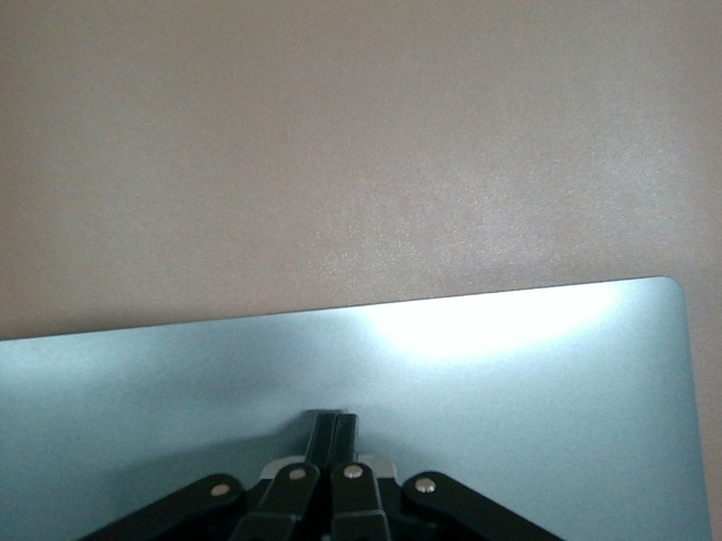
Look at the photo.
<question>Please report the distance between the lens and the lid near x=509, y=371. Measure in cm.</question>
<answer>18.2</answer>
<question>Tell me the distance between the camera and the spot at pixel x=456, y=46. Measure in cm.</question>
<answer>19.0</answer>
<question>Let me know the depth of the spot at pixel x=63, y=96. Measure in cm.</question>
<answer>17.1</answer>
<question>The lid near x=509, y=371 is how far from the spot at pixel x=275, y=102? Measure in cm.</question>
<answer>14.8</answer>
